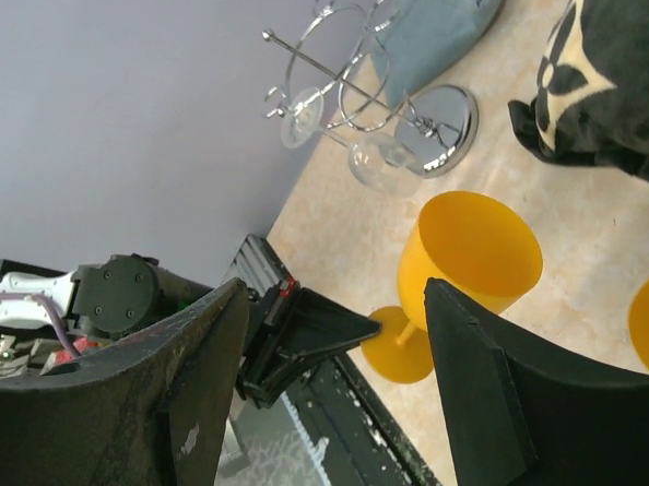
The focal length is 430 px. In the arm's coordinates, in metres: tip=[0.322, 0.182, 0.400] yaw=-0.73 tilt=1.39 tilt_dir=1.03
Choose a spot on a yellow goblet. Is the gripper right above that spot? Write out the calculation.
Yellow goblet: pixel (470, 240)
Going straight down, the gripper lands at: (625, 374)
Gap right in the picture: about -0.013 m
Gap up in the picture: about 0.061 m
Picture right, in the arm's axes = (cos(yaw), sin(yaw)) = (cos(-0.73), sin(-0.73)) = (0.745, -0.667)
Picture up, in the arm's axes = (-sin(yaw), cos(yaw)) = (0.667, 0.745)
Move = gap right * picture right + gap up * picture up = -0.013 * (0.745, -0.667) + 0.061 * (0.667, 0.745) = (0.031, 0.054) m
Target = tip + move = (0.322, 0.182) + (0.031, 0.054) = (0.353, 0.236) m
Length of the move = sqrt(0.031^2 + 0.054^2) = 0.062 m
Lined up (within 0.02 m)? 0.062 >= 0.02, so no
